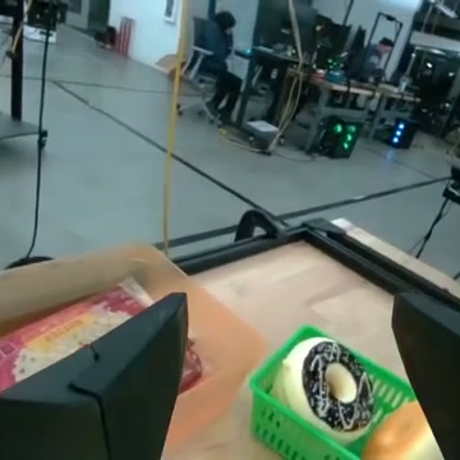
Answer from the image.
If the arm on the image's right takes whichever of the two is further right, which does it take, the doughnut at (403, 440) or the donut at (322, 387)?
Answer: The doughnut
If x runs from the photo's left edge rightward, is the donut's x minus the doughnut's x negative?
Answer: Yes
